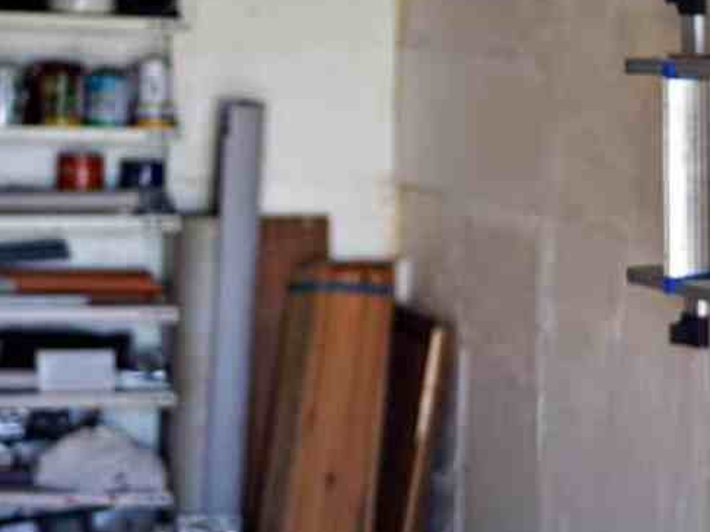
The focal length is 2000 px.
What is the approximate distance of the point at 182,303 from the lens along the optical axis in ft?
18.4

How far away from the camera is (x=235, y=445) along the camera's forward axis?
221 inches

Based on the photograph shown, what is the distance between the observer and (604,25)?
14.2ft

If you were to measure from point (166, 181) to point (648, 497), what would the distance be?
208 cm

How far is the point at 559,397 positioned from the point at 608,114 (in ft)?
2.38

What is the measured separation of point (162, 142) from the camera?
564cm

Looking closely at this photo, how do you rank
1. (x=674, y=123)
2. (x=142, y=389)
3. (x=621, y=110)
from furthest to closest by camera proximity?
(x=142, y=389) → (x=621, y=110) → (x=674, y=123)

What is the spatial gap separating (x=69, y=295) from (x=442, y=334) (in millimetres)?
1017

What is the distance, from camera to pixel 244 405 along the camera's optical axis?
221 inches

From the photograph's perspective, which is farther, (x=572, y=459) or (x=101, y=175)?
(x=101, y=175)

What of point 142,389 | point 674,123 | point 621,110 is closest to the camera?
point 674,123

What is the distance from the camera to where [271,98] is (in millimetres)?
5826

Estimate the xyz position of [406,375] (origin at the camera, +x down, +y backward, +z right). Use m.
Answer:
(0.30, -5.53, 0.14)

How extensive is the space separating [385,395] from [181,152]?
923 millimetres

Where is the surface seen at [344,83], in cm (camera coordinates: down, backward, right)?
(-53, -587, -3)

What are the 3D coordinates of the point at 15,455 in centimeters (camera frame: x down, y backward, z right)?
(52, -556, -93)

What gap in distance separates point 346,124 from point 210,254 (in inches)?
23.8

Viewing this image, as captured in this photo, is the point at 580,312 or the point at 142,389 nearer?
the point at 580,312

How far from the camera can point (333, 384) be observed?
17.9ft

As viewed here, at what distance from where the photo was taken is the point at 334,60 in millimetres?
5850

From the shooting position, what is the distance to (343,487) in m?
5.46

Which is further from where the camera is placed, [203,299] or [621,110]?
[203,299]

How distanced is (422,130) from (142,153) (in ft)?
2.61
